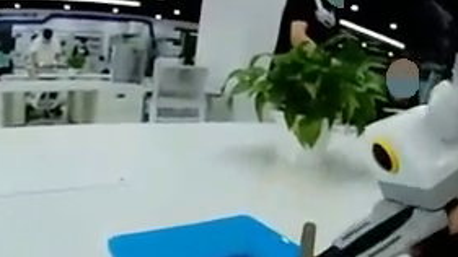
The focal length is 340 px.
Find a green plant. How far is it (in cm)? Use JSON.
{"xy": [331, 83], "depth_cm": 72.8}
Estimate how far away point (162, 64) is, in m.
2.801
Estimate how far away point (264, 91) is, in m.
0.804
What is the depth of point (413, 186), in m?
0.211
